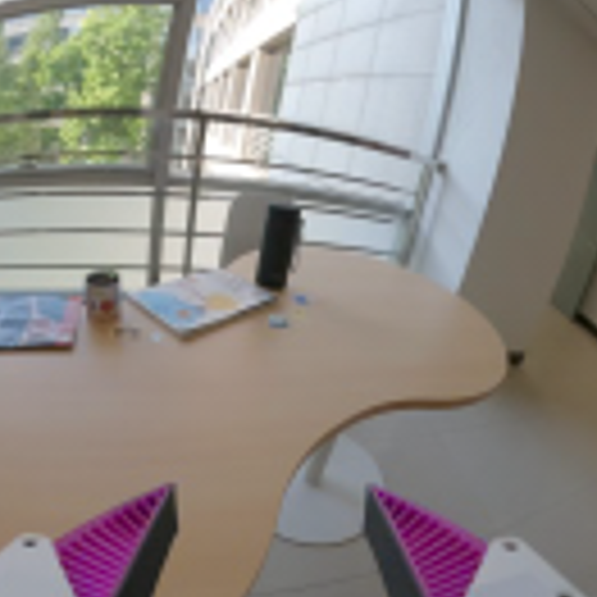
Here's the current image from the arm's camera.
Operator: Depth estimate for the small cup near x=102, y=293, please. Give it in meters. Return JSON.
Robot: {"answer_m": 0.69}
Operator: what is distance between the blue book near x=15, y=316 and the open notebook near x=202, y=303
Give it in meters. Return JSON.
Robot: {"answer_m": 0.40}
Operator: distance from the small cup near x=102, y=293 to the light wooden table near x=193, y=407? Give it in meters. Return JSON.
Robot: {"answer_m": 0.30}
